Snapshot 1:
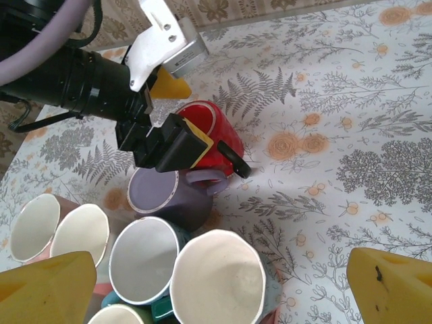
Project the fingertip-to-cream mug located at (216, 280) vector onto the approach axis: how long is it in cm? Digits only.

12.5

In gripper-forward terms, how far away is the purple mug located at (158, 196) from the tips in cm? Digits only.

19.1

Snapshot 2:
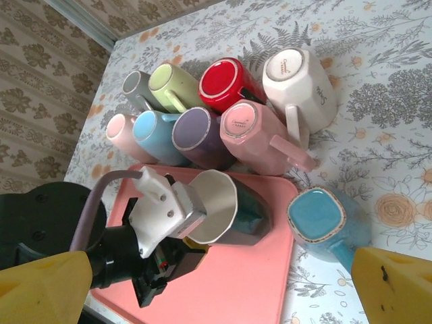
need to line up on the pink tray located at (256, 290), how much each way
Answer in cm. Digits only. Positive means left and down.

-5.1, 23.0

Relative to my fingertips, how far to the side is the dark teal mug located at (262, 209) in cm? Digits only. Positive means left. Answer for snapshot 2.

-5.6

